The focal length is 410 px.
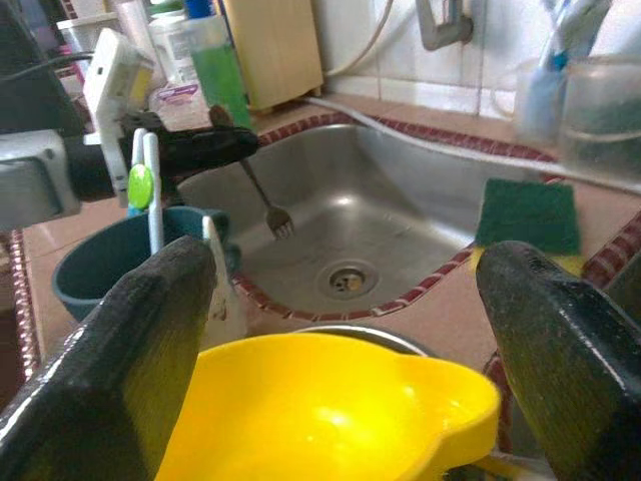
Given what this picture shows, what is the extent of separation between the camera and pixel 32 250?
1.467 ft

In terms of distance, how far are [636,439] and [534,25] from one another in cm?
51.1

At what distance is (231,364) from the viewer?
181 mm

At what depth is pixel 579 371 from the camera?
0.063 metres

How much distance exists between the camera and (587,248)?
295mm

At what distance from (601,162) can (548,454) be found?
1.149 feet

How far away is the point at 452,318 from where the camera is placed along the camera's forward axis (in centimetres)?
26.3

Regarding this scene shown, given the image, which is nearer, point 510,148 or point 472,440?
point 472,440

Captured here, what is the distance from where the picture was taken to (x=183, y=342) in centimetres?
7.9

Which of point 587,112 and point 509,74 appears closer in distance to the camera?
point 587,112

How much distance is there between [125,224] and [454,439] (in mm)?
204

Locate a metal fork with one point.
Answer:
(263,195)

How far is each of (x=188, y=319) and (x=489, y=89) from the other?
1.798 ft

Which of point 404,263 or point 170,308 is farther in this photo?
point 404,263

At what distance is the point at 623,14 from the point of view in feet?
1.248

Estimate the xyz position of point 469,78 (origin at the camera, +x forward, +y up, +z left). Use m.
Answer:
(0.539, 0.214, -0.200)

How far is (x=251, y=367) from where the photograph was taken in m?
0.183

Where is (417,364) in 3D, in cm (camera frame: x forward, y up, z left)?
(17.1, -5.4, -4.1)
